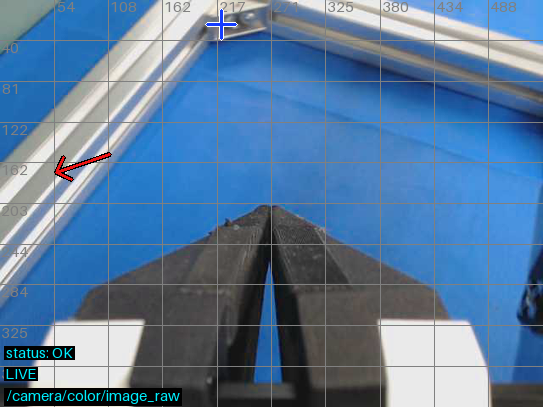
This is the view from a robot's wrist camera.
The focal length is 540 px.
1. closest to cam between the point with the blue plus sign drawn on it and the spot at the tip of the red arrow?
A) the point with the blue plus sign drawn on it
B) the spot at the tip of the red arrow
B
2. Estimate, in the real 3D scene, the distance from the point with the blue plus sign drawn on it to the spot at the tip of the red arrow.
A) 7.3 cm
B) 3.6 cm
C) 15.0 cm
C
